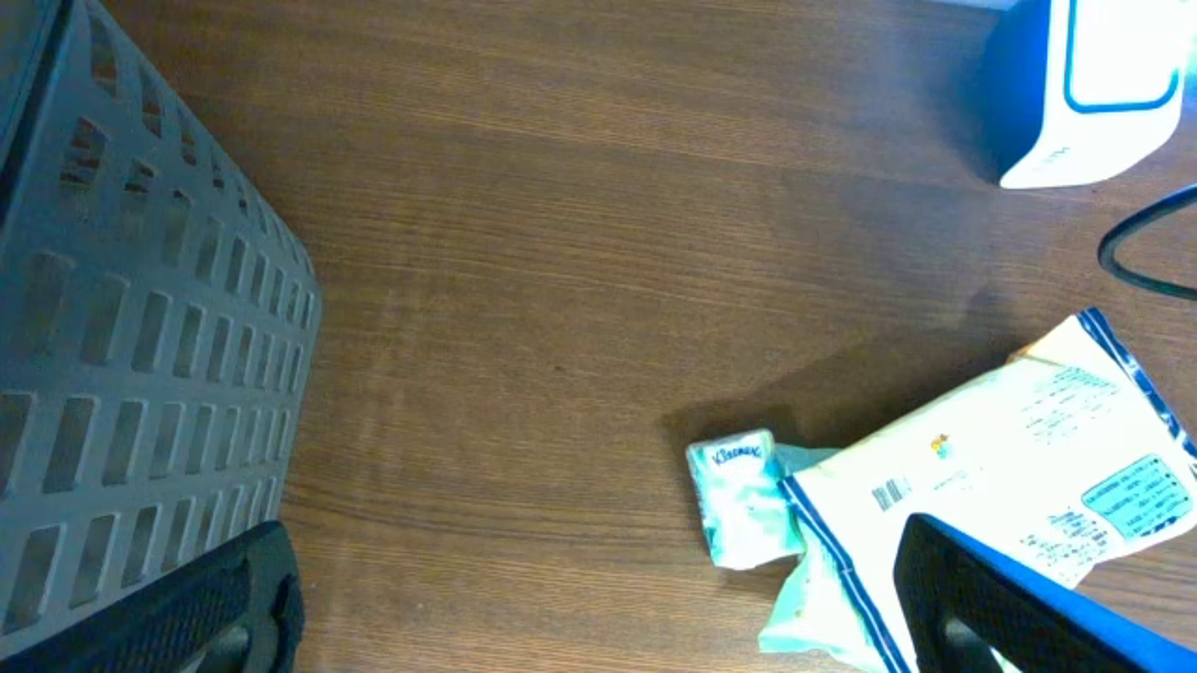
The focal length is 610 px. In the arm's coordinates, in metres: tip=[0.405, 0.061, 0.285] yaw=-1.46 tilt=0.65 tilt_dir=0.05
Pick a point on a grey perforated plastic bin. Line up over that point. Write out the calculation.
Grey perforated plastic bin: pixel (159, 292)
Where the gripper would land: (579, 480)
Gap right in the image ≈ -0.147 m
Gap up in the image ≈ 0.069 m
Image right, in the arm's axes = (cos(yaw), sin(yaw)) = (cos(-1.46), sin(-1.46)) = (0.111, -0.994)
Image up, in the arm's axes = (-sin(yaw), cos(yaw)) = (0.994, 0.111)
Move = gap right × image right + gap up × image up = -0.147 × (0.111, -0.994) + 0.069 × (0.994, 0.111) = (0.052, 0.154) m
Target = tip + move = (0.405, 0.061) + (0.052, 0.154) = (0.457, 0.215) m
Distance to move = √(0.052² + 0.154²) = 0.163 m
Lined up to begin with (within 0.02 m)? 0.163 ≥ 0.02, so no
